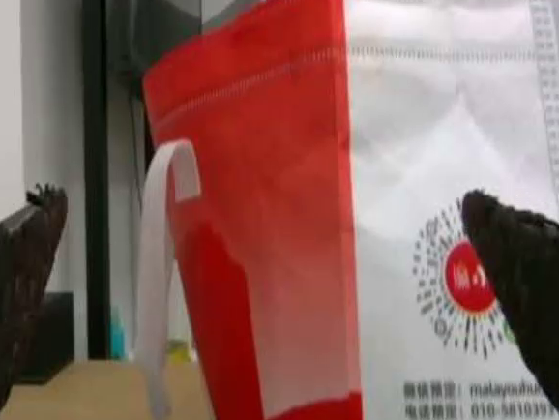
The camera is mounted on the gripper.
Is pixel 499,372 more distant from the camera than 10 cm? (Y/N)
Y

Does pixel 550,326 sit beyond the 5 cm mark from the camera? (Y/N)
Y

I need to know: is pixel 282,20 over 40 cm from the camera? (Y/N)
N

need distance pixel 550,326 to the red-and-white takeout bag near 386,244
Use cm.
9.6 cm

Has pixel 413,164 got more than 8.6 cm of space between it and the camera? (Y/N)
Y

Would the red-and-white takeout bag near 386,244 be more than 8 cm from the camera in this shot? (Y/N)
Y

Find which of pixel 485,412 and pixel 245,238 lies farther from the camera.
Pixel 245,238

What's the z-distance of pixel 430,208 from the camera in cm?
19.8 cm

